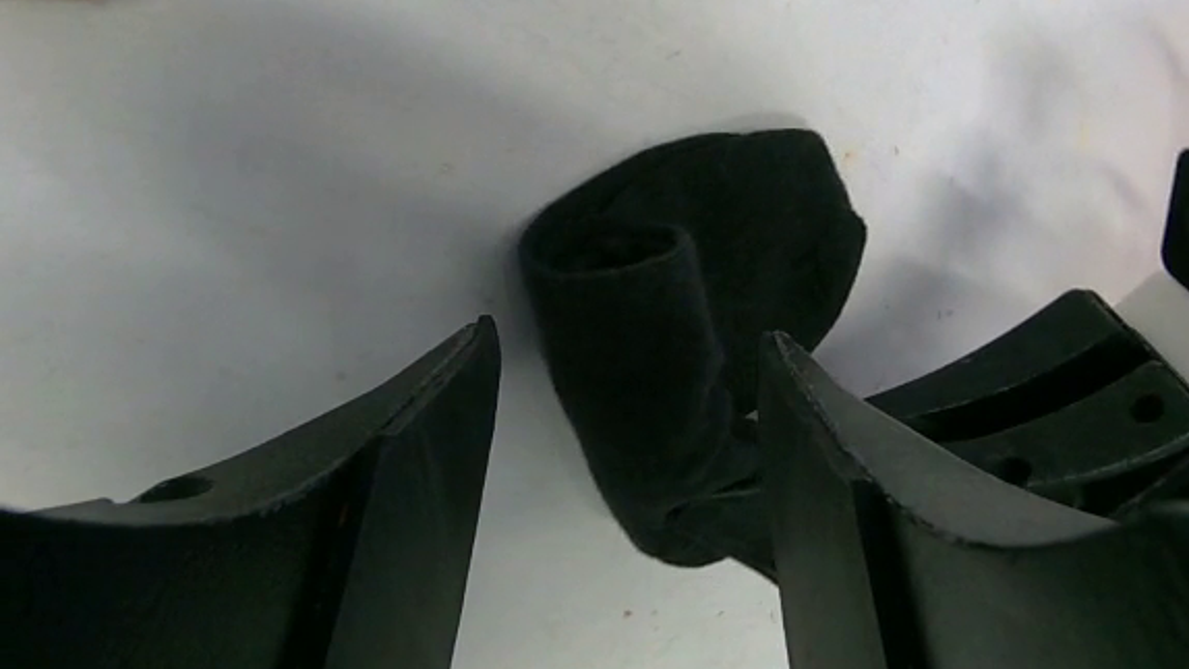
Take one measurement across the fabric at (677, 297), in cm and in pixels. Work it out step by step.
Real size: about 9.9 cm
Opposite edges: (617, 515), (722, 136)
Size in the image = sqrt((722 - 617)^2 + (515 - 136)^2) = 393 px
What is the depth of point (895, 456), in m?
0.087
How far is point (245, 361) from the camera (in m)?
0.156
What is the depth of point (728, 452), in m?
0.199
